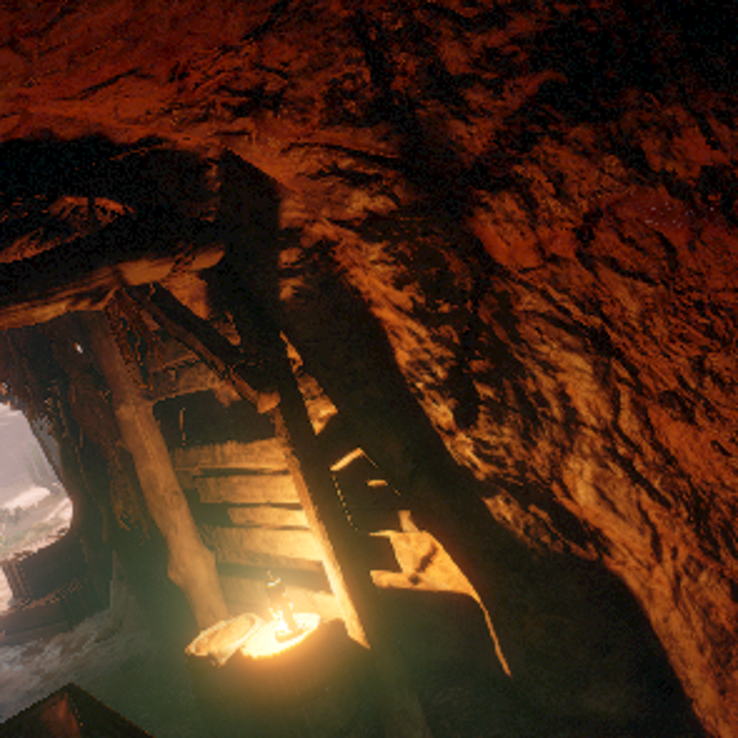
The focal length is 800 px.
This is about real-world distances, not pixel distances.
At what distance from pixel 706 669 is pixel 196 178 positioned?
12.9 feet

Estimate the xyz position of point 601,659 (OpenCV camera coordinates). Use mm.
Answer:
(1442, 1818, 5127)

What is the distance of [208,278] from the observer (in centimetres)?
535

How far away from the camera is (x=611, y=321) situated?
3.86 meters

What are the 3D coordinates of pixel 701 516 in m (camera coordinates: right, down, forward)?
(1.62, 0.72, 4.04)

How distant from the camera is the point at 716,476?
3817 millimetres

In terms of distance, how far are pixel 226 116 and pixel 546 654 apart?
393 centimetres

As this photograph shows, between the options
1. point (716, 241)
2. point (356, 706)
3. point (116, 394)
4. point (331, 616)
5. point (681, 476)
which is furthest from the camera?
point (116, 394)

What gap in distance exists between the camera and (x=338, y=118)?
3.88 meters

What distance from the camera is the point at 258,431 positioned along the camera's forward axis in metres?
6.53

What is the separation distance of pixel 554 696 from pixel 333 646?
4.98 feet

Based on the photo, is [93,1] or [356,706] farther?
[356,706]

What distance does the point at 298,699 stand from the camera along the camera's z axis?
537 centimetres

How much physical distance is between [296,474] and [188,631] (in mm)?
4641

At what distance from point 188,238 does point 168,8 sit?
6.04 ft

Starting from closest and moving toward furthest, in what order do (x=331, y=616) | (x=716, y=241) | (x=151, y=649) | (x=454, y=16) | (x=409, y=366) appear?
(x=716, y=241) → (x=454, y=16) → (x=409, y=366) → (x=331, y=616) → (x=151, y=649)

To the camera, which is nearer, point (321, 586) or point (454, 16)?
point (454, 16)

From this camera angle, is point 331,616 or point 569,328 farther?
point 331,616

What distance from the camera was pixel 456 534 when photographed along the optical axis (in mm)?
5360

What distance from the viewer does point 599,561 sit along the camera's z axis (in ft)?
15.8

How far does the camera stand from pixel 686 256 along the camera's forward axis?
339 centimetres

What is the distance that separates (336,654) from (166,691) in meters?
2.88

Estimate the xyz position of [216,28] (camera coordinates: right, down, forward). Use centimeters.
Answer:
(-63, -138, 321)
